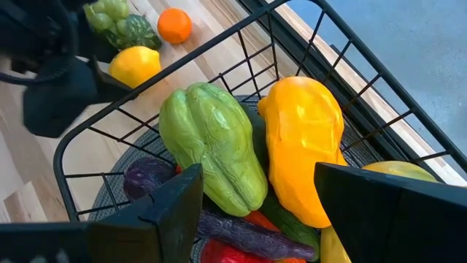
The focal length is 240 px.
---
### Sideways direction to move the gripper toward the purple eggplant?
left

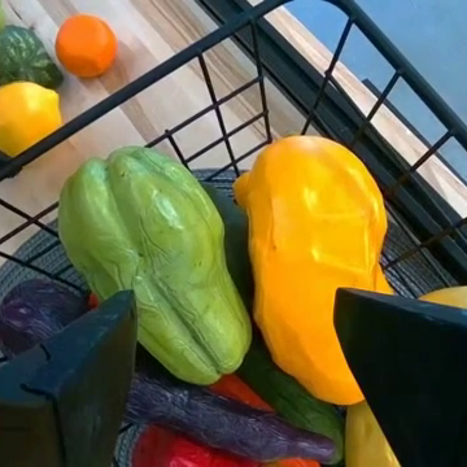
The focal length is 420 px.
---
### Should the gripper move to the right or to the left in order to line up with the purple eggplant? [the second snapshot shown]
left

